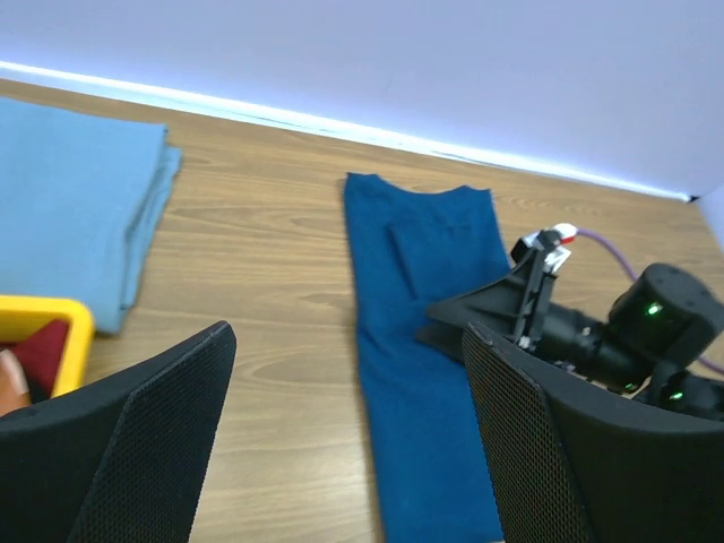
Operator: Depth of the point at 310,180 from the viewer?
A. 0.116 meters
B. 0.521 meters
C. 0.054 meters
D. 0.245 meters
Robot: B
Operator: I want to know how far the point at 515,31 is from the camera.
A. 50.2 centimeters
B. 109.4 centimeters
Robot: A
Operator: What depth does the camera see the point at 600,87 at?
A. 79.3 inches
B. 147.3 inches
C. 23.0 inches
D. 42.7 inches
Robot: C
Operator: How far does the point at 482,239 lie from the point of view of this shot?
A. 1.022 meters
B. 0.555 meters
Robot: B
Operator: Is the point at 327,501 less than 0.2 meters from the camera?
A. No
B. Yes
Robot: A
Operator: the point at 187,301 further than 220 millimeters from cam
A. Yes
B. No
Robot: A
